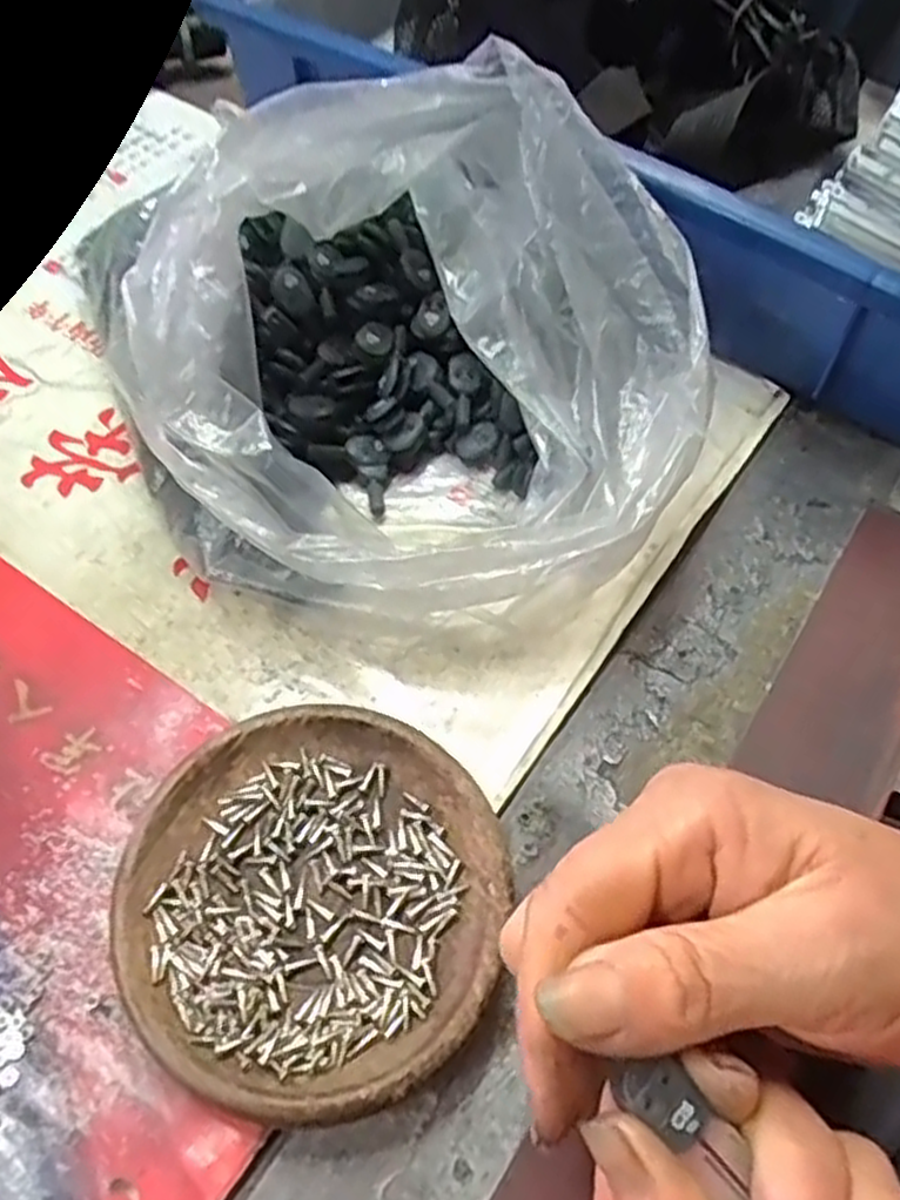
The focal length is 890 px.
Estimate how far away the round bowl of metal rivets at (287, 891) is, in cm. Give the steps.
Edge pixels: (311, 705), (311, 1126)
Actual size ≈ 12.6 cm
Size in pixels = 1126 - 705 = 421 px
Depth = focal length * actual size / size in pixels = 890 * 12.6 / 421 = 26.6 cm
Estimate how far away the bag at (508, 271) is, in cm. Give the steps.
Edge pixels: (101, 331), (708, 331)
Actual size ≈ 22.6 cm
Size in pixels = 708 - 101 = 607 px
Depth = focal length * actual size / size in pixels = 890 * 22.6 / 607 = 33.1 cm
